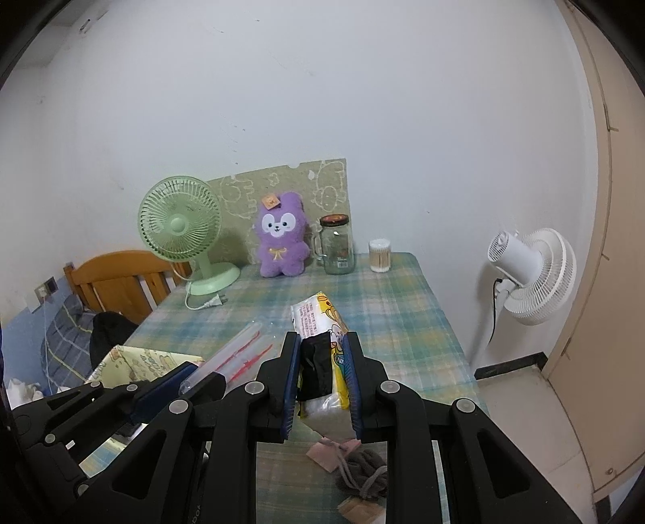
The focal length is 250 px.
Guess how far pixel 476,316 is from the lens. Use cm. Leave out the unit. 79.0
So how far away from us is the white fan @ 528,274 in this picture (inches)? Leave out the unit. 19.3
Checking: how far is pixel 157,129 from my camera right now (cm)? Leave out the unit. 55.9
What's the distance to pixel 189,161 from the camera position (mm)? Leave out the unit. 614
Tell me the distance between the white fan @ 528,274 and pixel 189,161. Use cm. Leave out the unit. 101.5
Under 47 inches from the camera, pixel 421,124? Yes
